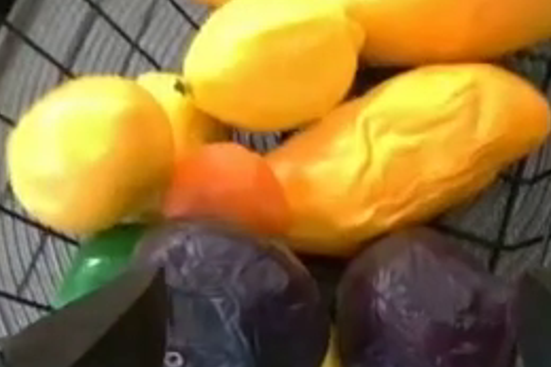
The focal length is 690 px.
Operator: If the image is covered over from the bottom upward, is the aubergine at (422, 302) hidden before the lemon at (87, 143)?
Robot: Yes.
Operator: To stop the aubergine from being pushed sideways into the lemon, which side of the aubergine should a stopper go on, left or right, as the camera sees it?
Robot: Left.
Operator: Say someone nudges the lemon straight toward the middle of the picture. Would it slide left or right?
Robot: Right.
